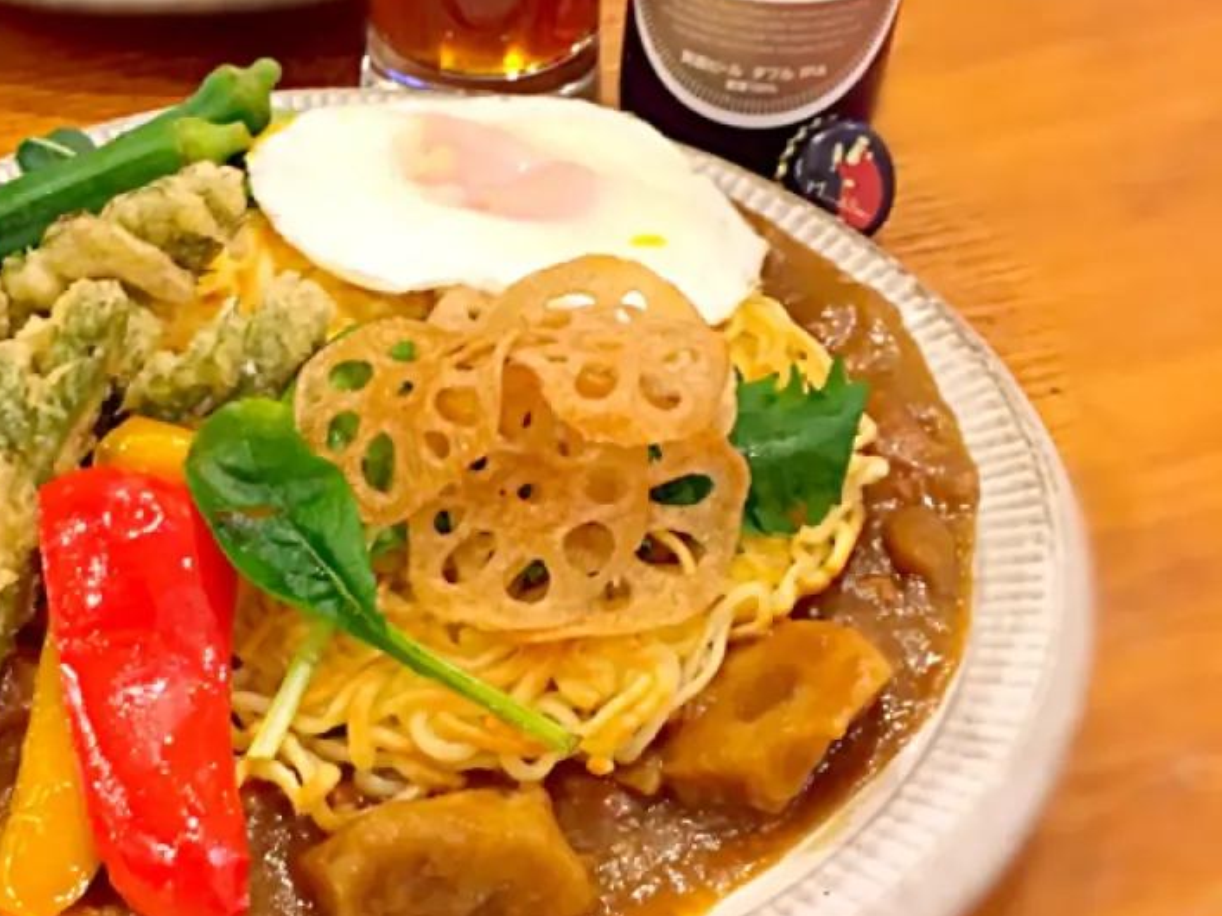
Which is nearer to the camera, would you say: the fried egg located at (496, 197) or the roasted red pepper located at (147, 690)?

the roasted red pepper

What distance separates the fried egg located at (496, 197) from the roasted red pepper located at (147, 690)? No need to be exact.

0.14 m

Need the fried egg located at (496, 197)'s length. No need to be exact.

0.11 m

